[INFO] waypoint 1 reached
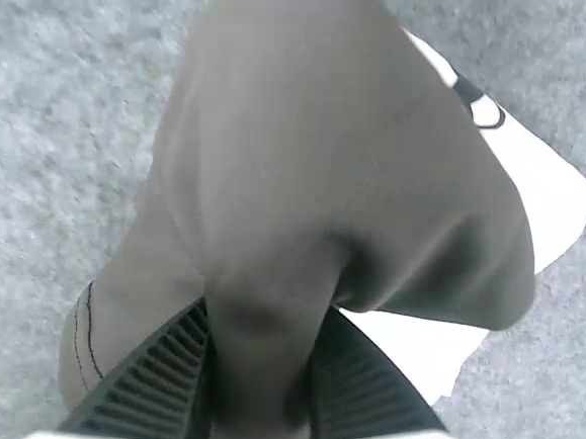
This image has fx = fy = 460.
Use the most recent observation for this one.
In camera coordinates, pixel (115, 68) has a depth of 22 centimeters.
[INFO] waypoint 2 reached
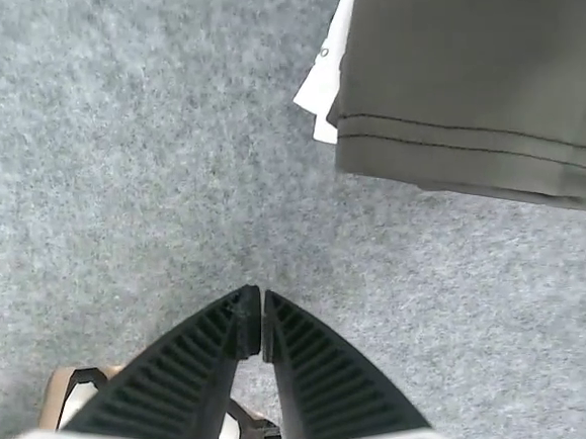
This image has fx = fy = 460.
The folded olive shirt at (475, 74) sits 15 centimeters from the camera.
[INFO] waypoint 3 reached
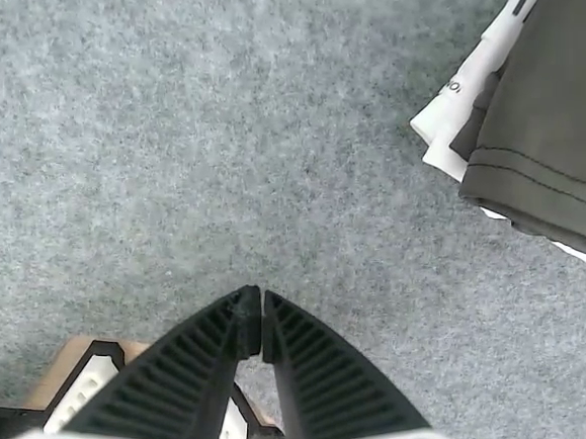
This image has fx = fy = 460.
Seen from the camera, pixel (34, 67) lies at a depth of 20 centimeters.
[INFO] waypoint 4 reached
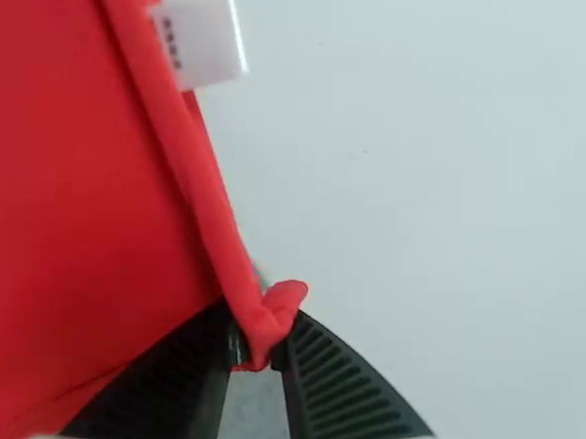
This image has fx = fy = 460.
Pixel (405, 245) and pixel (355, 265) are 4 centimeters apart.
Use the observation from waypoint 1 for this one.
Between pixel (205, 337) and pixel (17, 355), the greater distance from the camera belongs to pixel (17, 355).
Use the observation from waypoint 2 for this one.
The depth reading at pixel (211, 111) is 20 centimeters.
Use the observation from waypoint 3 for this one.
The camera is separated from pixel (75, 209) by 22 centimeters.
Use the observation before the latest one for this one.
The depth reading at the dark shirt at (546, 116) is 16 centimeters.
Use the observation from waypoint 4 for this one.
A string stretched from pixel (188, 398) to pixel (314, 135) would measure 28 centimeters.
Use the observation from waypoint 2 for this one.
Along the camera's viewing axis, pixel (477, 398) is 27 centimeters out.
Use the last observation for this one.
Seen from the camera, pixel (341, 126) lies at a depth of 34 centimeters.
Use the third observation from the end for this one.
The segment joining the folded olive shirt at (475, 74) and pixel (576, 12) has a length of 4 centimeters.
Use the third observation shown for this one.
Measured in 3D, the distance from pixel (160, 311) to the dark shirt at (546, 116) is 20 centimeters.
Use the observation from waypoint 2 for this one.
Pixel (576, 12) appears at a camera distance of 15 centimeters.
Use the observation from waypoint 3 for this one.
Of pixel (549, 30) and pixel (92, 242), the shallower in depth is pixel (549, 30).
